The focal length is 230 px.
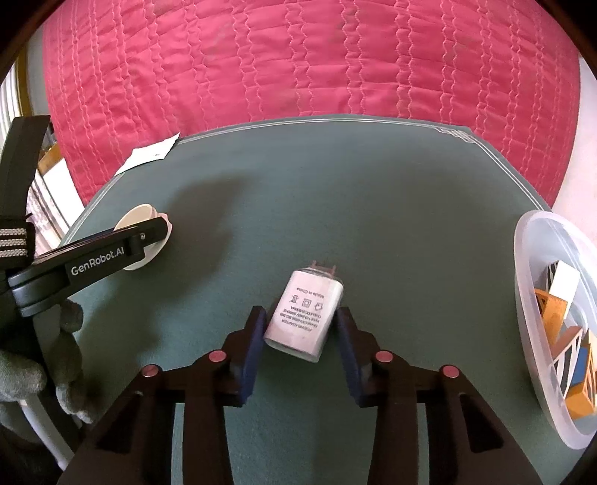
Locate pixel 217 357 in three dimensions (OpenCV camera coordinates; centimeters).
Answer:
(-3.0, 3.8, 7.5)

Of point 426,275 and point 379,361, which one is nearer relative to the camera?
point 379,361

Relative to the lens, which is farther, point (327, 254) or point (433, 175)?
point (433, 175)

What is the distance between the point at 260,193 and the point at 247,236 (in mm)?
61

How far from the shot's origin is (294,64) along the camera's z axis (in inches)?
12.57

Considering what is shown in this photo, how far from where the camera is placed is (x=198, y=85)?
342 mm

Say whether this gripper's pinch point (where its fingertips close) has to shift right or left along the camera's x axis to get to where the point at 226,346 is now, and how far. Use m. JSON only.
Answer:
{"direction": "left", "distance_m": 0.030}

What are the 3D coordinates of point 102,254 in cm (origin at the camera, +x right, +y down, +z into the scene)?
(-10.0, 0.1, 8.5)

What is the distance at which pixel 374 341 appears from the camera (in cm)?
8.6

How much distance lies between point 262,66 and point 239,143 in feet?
0.584

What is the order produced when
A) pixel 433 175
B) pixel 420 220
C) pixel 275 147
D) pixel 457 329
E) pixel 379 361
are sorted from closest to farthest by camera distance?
pixel 379 361 → pixel 457 329 → pixel 420 220 → pixel 433 175 → pixel 275 147

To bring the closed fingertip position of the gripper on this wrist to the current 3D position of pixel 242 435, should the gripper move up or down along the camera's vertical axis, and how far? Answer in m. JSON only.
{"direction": "down", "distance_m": 0.058}

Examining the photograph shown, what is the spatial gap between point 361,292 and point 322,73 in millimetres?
403

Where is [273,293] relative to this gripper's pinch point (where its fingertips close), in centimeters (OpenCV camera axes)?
(-1.8, -1.1, 1.8)

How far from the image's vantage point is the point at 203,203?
0.225 meters

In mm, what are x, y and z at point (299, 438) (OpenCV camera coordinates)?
(0, 93, 88)

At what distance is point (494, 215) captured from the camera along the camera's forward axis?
0.178 meters

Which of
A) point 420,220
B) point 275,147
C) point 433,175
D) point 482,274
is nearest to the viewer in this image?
point 482,274

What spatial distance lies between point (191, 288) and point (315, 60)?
0.423m

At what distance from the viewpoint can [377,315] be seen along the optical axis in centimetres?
13.0

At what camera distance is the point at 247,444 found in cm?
8.6

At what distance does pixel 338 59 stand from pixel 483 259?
1.313 feet

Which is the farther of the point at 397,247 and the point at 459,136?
the point at 459,136

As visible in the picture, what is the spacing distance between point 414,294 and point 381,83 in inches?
16.01

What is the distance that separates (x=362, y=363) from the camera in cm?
7.3

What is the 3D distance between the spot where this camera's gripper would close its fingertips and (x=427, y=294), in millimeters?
84

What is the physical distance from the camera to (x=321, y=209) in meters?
0.199
